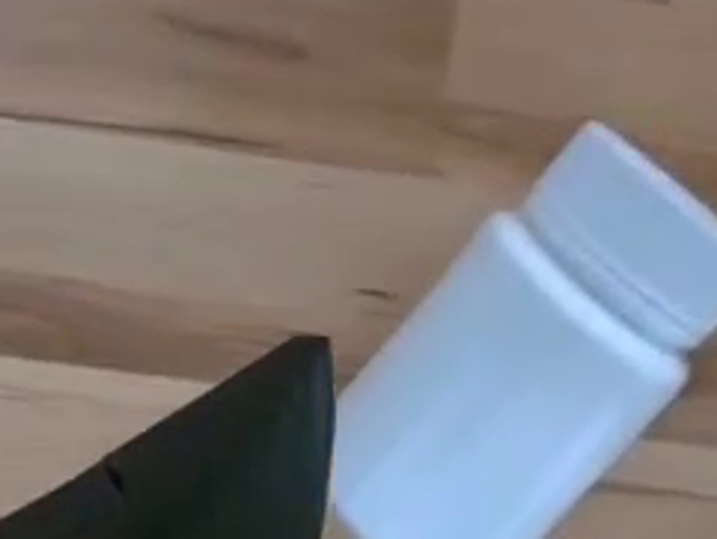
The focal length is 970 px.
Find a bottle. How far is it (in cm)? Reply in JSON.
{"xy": [528, 370], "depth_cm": 14.3}
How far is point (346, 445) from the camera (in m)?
0.154
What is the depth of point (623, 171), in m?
0.145
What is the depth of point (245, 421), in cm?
8.3
